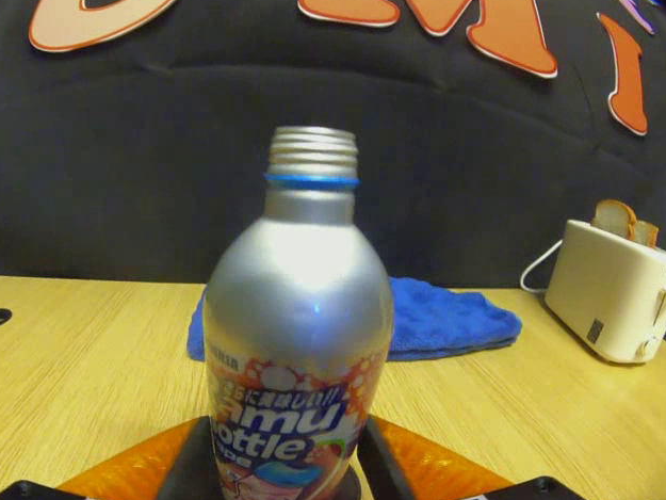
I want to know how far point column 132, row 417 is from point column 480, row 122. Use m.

0.477 m

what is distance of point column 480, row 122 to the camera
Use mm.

368 mm

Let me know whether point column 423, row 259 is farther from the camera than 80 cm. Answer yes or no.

no

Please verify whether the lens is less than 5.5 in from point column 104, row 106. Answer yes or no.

no

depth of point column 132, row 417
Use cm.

16.3 cm

